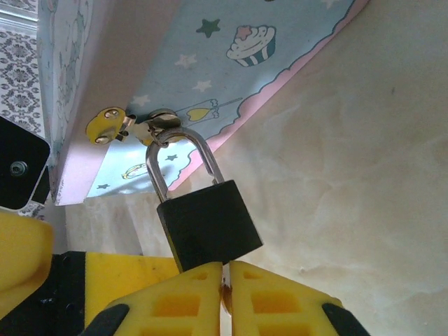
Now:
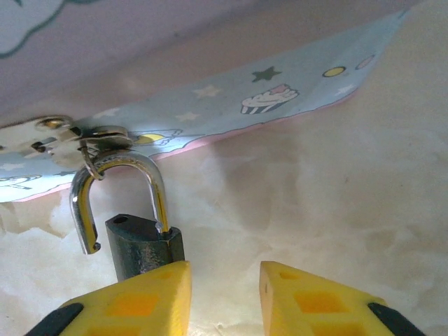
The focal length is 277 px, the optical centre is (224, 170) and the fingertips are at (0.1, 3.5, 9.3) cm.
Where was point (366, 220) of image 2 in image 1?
[427, 129]
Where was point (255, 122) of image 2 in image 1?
[277, 70]
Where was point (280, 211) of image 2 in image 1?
[331, 147]
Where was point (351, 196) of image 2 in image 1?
[402, 107]
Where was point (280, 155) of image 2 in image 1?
[320, 93]
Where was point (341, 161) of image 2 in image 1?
[381, 73]
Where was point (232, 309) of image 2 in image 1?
[309, 253]
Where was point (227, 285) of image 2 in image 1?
[301, 231]
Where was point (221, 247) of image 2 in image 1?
[289, 196]
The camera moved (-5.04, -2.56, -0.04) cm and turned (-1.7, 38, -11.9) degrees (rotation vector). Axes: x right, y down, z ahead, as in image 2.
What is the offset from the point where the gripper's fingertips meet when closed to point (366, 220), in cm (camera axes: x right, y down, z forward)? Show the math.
In image 1: (427, 129)
Lens distortion: small
Corrected for the turn = (427, 129) rotated by (1.7, -38, 11.9) degrees = (221, 147)
Disparity in x = 221 - 366 = -145 px
Pixels from centre = 221 - 224 = -3 px
Depth = (focal length × move right - pixels from centre × move ahead) / disparity = (277 × (-5.04) - (-3) × (-0.04)) / (-145) = (-1396.08 - 0.12) / (-145) = -1396.2 / (-145) = 9.6 cm
Right of the camera = (x - centre x) × depth / focal length = (366 - 224) × 9.6 / 277 = 4.9 cm
Down from the camera = (y - centre y) × depth / focal length = (220 - 170) × 9.6 / 277 = 1.7 cm
Offset = (right, down, depth) - fingertips = (4.9, 1.7, 9.6) - (0.1, 3.5, 9.3) = (4.8, -1.8, 0.3) cm
Is that point where the fingertips would close? maybe
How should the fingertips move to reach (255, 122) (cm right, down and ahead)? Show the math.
In image 1: (277, 70)
Lens distortion: small
Corrected for the turn = (277, 70) rotated by (1.7, -38, 11.9) degrees = (107, 46)
Disparity in x = 107 - 255 = -148 px
Pixels from centre = 107 - 224 = -117 px
Depth = (focal length × move right - pixels from centre × move ahead) / disparity = (277 × (-5.04) - (-117) × (-0.04)) / (-148) = (-1396.08 - 4.68) / (-148) = -1400.76 / (-148) = 9.5 cm
Right of the camera = (x - centre x) × depth / focal length = (255 - 224) × 9.5 / 277 = 1.1 cm
Down from the camera = (y - centre y) × depth / focal length = (122 - 170) × 9.5 / 277 = -1.6 cm
Offset = (right, down, depth) - fingertips = (1.1, -1.6, 9.5) - (0.1, 3.5, 9.3) = (1.0, -5.1, 0.2) cm
Is that point where the fingertips would close? no
